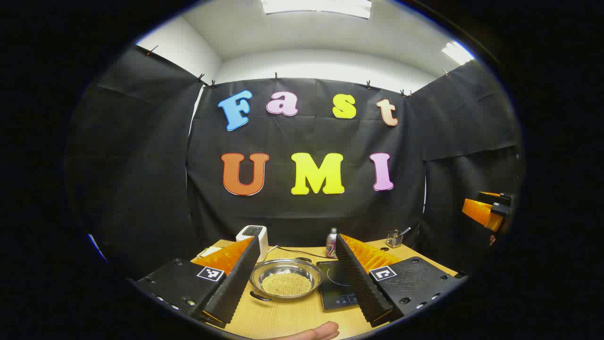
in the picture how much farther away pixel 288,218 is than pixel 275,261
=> Approximately 399 mm.
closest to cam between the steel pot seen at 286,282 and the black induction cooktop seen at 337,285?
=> The black induction cooktop sits closer.
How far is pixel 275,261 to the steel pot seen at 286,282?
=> Close to 111 mm.
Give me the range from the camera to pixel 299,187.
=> About 917 mm from the camera.
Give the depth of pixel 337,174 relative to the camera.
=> Approximately 932 mm.
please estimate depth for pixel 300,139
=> Looks like 932 mm.
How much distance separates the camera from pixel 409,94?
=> Pixel 409,94 sits about 998 mm away.
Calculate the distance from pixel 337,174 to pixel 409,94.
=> About 1237 mm, straight-line.
